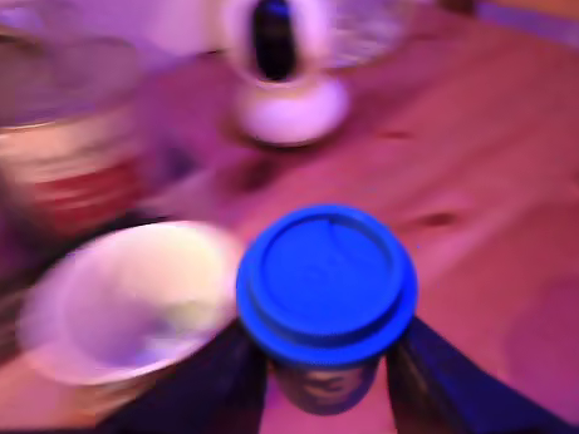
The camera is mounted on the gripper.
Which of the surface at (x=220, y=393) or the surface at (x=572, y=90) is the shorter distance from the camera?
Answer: The surface at (x=220, y=393).
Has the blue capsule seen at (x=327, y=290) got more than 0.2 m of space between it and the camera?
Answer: no
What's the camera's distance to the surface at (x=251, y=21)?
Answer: It's about 0.373 m away.
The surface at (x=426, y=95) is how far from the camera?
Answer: 0.452 m from the camera.
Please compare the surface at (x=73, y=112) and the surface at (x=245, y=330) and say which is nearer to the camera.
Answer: I'd say the surface at (x=245, y=330).
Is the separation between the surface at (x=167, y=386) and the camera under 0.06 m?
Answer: no
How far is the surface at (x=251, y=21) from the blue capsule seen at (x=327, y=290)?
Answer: My estimate is 0.305 m.
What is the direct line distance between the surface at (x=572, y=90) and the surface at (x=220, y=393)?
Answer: It's about 0.425 m.
